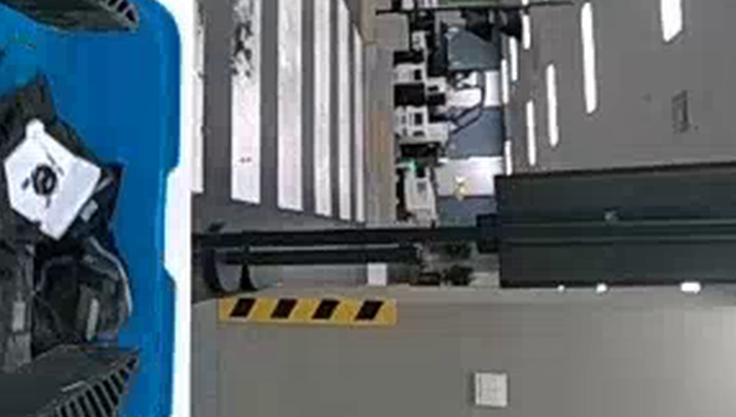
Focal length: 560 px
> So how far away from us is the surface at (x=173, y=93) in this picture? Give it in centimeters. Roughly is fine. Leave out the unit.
43
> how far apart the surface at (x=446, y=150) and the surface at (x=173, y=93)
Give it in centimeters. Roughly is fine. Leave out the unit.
812
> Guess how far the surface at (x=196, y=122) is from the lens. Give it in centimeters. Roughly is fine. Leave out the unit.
231
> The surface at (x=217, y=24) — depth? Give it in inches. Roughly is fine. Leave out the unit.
99
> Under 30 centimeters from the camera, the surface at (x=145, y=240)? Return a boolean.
False
